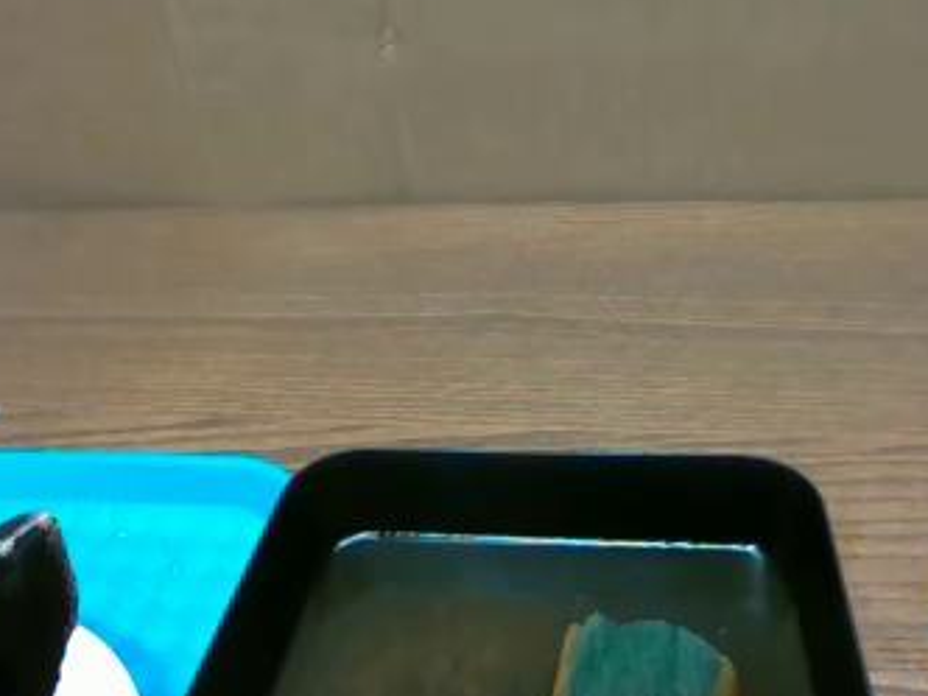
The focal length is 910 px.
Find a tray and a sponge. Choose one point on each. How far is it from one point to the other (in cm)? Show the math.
Tray: at (437, 557), depth ≈ 33.7 cm
Sponge: at (649, 683), depth ≈ 25.2 cm
Offset across the image ≈ 6.5 cm
Depth offset = 33.7 - 25.2 = 8.5 cm
Total distance = √(offset across the image² + depth offset²) = √(6.5² + 8.5²) = 10.7 cm
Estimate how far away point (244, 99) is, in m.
0.63
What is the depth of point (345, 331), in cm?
49.8
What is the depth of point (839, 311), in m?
0.48
